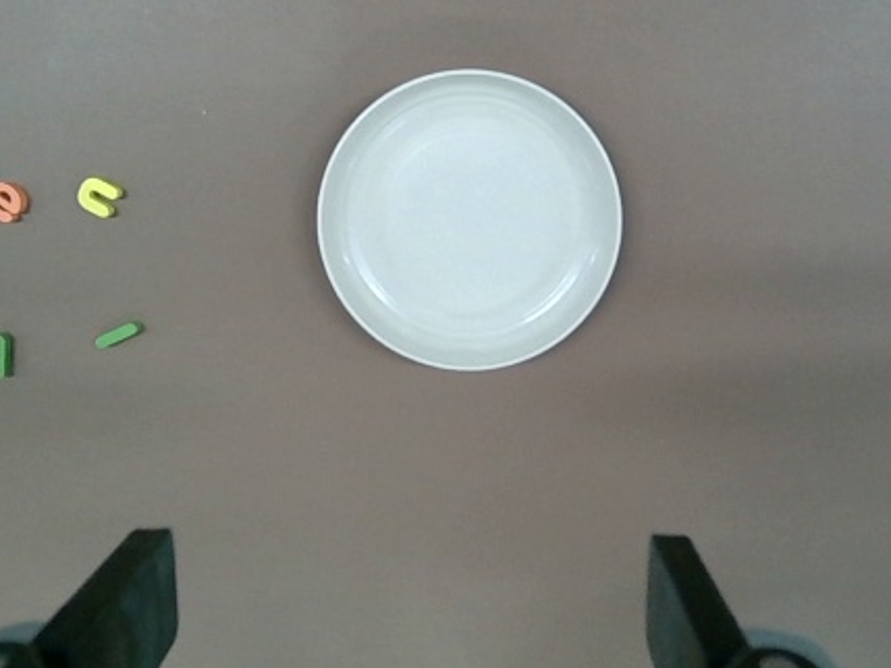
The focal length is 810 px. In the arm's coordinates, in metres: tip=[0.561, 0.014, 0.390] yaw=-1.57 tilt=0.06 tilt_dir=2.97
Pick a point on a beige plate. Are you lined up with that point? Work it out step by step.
Beige plate: at (468, 218)
Going straight down, the gripper lands at: (456, 249)
Offset right in the image ≈ 0.009 m
Offset up in the image ≈ 0.021 m
Image right, in the arm's axes = (cos(yaw), sin(yaw)) = (cos(-1.57), sin(-1.57)) = (0.001, -1.000)
Image up, in the arm's axes = (-sin(yaw), cos(yaw)) = (1.000, 0.001)
Move = offset right × image right + offset up × image up = 0.009 × (0.001, -1.000) + 0.021 × (1.000, 0.001) = (0.021, -0.009) m
Target = tip + move = (0.561, 0.014) + (0.021, -0.009) = (0.582, 0.005) m
Length of the move = √(0.021² + (-0.009)²) = 0.023 m
Lined up (within 0.02 m)? 0.023 ≥ 0.02, so no
